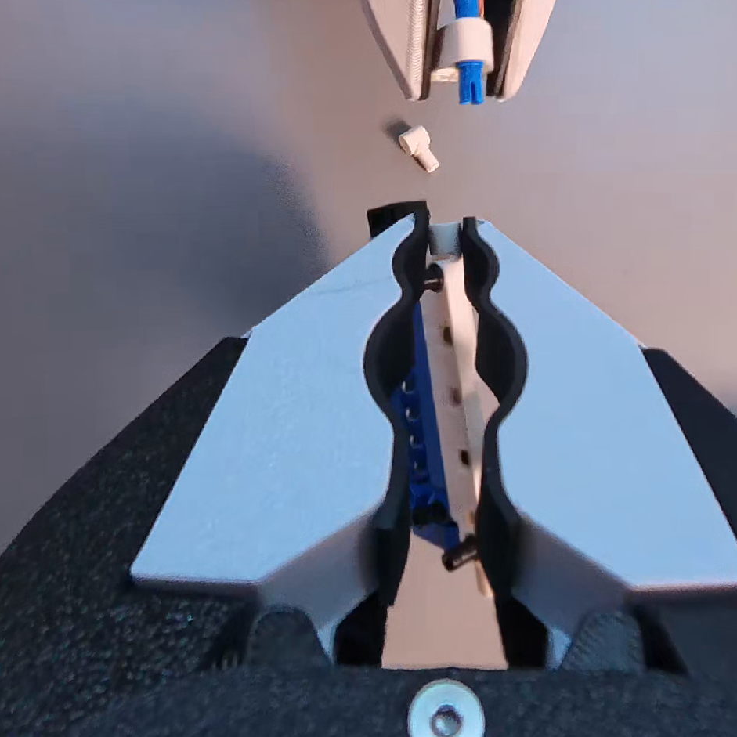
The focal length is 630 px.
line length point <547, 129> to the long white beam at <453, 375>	11.8 centimeters
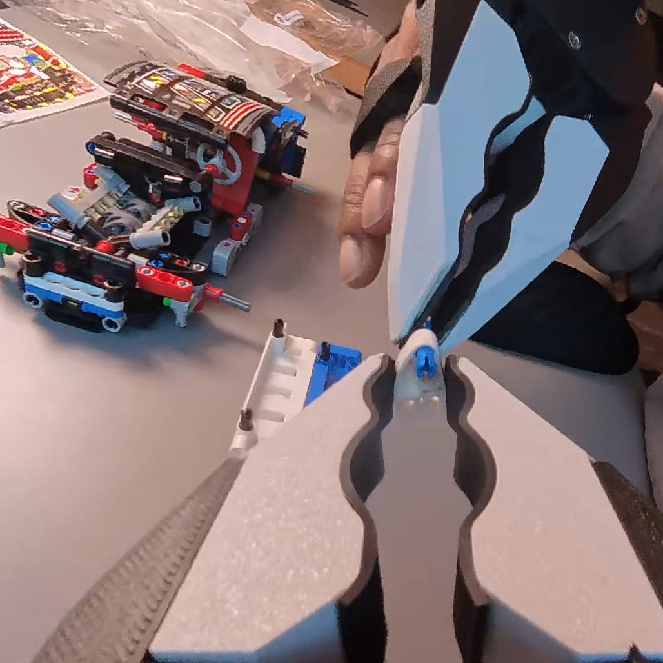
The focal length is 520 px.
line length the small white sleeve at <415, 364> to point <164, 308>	18.0 centimeters
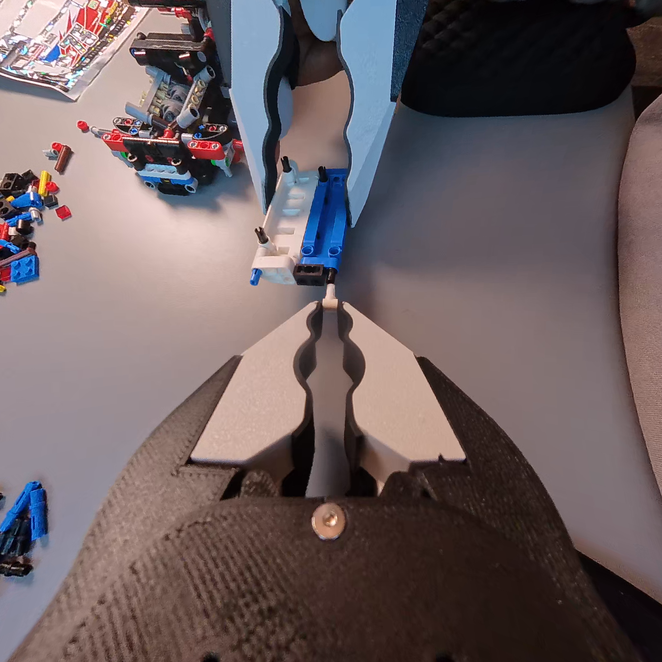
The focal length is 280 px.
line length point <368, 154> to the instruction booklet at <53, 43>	35.0 centimeters
